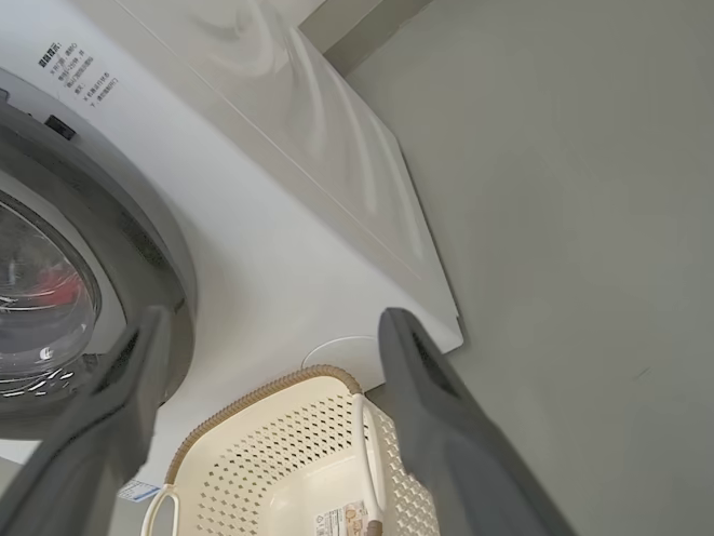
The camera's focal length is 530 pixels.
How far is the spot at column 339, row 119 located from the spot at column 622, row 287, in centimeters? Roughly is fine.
approx. 38 centimeters
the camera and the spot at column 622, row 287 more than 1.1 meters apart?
nope
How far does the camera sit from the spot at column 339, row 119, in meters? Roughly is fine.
approx. 0.71 meters
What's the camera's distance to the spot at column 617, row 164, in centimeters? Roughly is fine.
approx. 67 centimeters
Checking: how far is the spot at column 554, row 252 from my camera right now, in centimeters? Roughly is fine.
approx. 66 centimeters
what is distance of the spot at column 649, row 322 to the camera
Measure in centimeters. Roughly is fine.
approx. 55 centimeters
